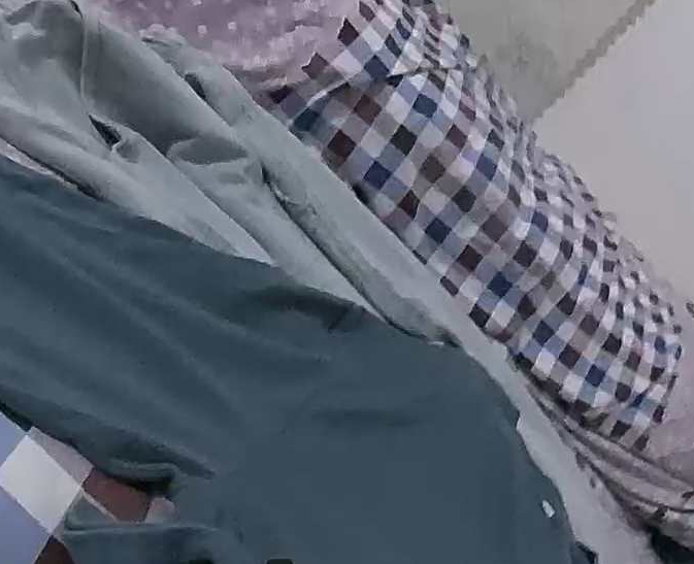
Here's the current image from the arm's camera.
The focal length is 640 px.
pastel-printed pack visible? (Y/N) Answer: N.
Point to a grey garment. Answer: (141,135)
Guess how far point (284,84) is from the lens. Use m. A rough figure will do. Answer: Around 0.61 metres.
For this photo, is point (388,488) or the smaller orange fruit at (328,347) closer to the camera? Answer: I don't see any smaller orange fruit in this image.
